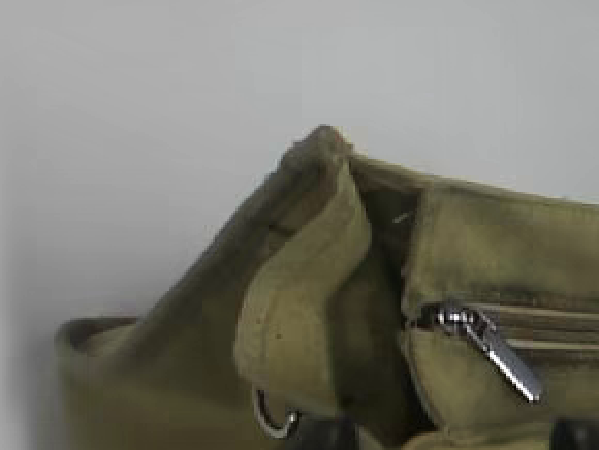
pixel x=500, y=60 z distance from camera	52cm
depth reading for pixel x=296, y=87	45cm
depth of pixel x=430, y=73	49cm
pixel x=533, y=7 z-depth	54cm
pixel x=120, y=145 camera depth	39cm
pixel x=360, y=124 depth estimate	46cm
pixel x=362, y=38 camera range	48cm
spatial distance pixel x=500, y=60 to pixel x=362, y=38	8cm
